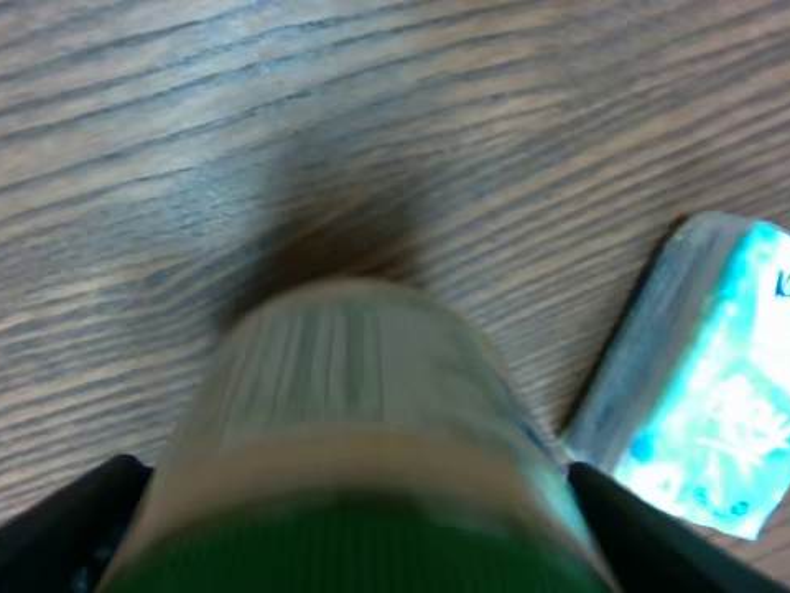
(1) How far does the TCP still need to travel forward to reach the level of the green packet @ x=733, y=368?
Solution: About 0.034m along the axis.
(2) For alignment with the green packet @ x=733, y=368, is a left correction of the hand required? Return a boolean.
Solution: False
